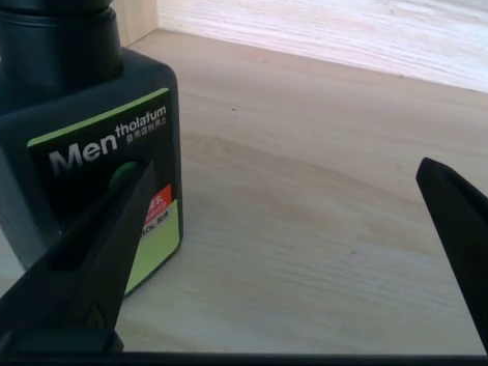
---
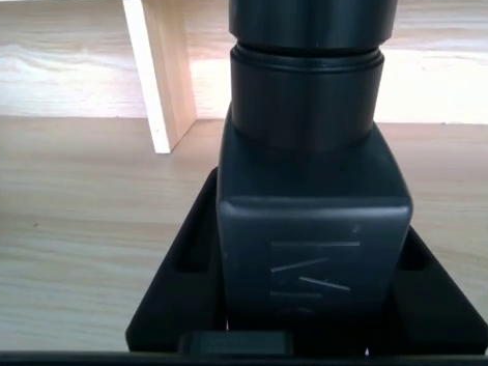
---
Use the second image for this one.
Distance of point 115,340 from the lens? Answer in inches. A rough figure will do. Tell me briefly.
About 7 inches.
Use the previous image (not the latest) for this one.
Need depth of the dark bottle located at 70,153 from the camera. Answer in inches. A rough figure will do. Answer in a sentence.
That's 4 inches.
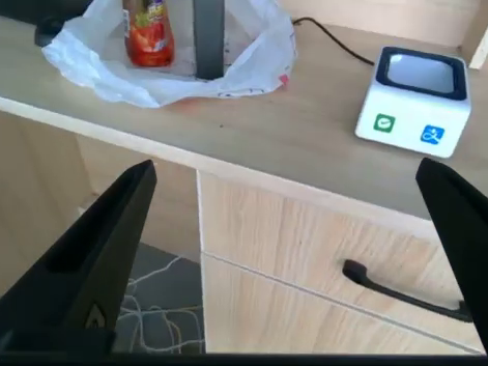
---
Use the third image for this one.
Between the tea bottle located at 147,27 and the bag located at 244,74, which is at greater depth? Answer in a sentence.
The tea bottle is the more distant one.
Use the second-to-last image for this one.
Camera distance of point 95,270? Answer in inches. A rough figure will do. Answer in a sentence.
That's 9 inches.
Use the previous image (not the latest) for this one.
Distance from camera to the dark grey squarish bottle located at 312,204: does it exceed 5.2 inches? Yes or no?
No.
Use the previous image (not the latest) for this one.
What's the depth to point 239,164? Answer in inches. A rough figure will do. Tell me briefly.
Roughly 3 inches from the viewpoint.
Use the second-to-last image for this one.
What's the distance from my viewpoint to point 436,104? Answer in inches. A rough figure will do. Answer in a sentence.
The camera is 15 inches from point 436,104.
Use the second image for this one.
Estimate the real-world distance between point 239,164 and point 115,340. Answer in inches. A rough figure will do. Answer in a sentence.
The distance is about 6 inches.
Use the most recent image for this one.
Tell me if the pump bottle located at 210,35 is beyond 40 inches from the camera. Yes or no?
No.
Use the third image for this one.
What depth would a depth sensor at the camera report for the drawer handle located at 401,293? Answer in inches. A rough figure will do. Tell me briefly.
Estimated at 13 inches.
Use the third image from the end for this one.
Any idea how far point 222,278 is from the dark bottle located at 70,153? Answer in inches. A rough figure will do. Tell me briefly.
Somewhere around 4 inches.
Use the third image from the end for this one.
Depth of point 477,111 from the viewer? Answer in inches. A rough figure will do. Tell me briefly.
Depth: 13 inches.
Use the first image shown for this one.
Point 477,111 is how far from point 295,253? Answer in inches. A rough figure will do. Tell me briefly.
Looks like 11 inches.
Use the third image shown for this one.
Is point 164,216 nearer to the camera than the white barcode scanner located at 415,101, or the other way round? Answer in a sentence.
The white barcode scanner located at 415,101 is closest.
